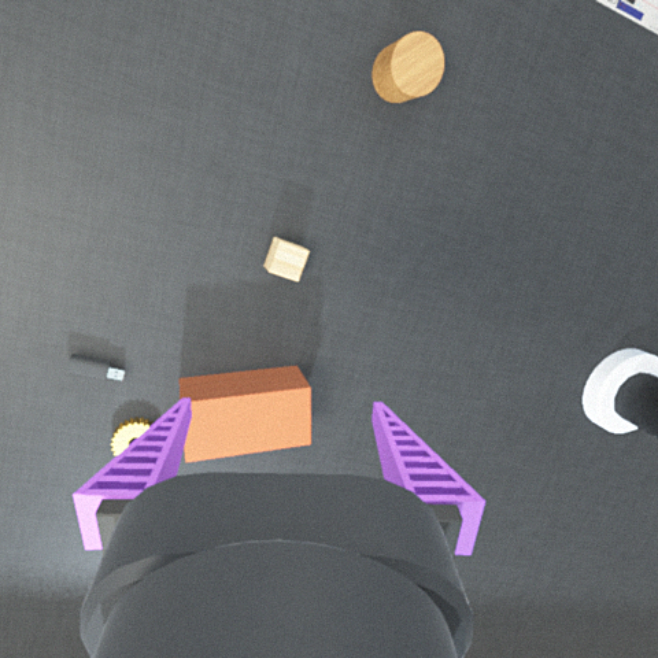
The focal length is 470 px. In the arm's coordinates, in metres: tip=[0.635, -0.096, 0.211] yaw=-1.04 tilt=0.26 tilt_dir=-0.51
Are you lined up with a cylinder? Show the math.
Cylinder: at (409, 67)
Going straight down, the gripper lands at: (224, 284)
Error right in the image ~ 0.127 m
Error up in the image ~ 0.157 m
Image right, in the arm's axes = (cos(yaw), sin(yaw)) = (cos(-1.04), sin(-1.04)) = (0.506, -0.862)
Image up, in the arm's axes = (-sin(yaw), cos(yaw)) = (0.862, 0.506)
Move = error right * image right + error up * image up = 0.127 * (0.506, -0.862) + 0.157 * (0.862, 0.506) = (0.200, -0.030) m
New position = tip + move = (0.635, -0.096) + (0.200, -0.030) = (0.835, -0.126) m
Distance to move = sqrt(0.200**2 + (-0.030)**2) = 0.202 m
Lined up (within 0.02 m)? 0.202 >= 0.02, so no
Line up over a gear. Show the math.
Gear: at (128, 432)
Going straight down, the gripper lands at: (224, 284)
Error right in the image ~ -0.082 m
Error up in the image ~ -0.119 m
Image right, in the arm's axes = (cos(yaw), sin(yaw)) = (cos(-1.04), sin(-1.04)) = (0.506, -0.862)
Image up, in the arm's axes = (-sin(yaw), cos(yaw)) = (0.862, 0.506)
Move = error right * image right + error up * image up = -0.082 * (0.506, -0.862) + (-0.119) * (0.862, 0.506) = (-0.144, 0.010) m
New position = tip + move = (0.635, -0.096) + (-0.144, 0.010) = (0.491, -0.086) m
Distance to move = sqrt((-0.144)**2 + 0.010**2) = 0.144 m
Already lined up (within 0.02 m)? 0.144 >= 0.02, so no
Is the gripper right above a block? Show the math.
Block: at (285, 259)
Going straight down, the gripper lands at: (224, 284)
Error right in the image ~ 0.044 m
Error up in the image ~ 0.023 m
Image right, in the arm's axes = (cos(yaw), sin(yaw)) = (cos(-1.04), sin(-1.04)) = (0.506, -0.862)
Image up, in the arm's axes = (-sin(yaw), cos(yaw)) = (0.862, 0.506)
Move = error right * image right + error up * image up = 0.044 * (0.506, -0.862) + 0.023 * (0.862, 0.506) = (0.042, -0.026) m
New position = tip + move = (0.635, -0.096) + (0.042, -0.026) = (0.677, -0.122) m
Distance to move = sqrt(0.042**2 + (-0.026)**2) = 0.049 m
Lined up (within 0.02 m)? 0.049 >= 0.02, so no
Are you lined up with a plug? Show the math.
Plug: at (93, 368)
Going straight down, the gripper lands at: (224, 284)
Error right in the image ~ -0.103 m
Error up in the image ~ -0.060 m
Image right, in the arm's axes = (cos(yaw), sin(yaw)) = (cos(-1.04), sin(-1.04)) = (0.506, -0.862)
Image up, in the arm's axes = (-sin(yaw), cos(yaw)) = (0.862, 0.506)
Move = error right * image right + error up * image up = -0.103 * (0.506, -0.862) + (-0.060) * (0.862, 0.506) = (-0.104, 0.058) m
New position = tip + move = (0.635, -0.096) + (-0.104, 0.058) = (0.531, -0.038) m
Distance to move = sqrt((-0.104)**2 + 0.058**2) = 0.119 m
Lined up (within 0.02 m)? 0.119 >= 0.02, so no
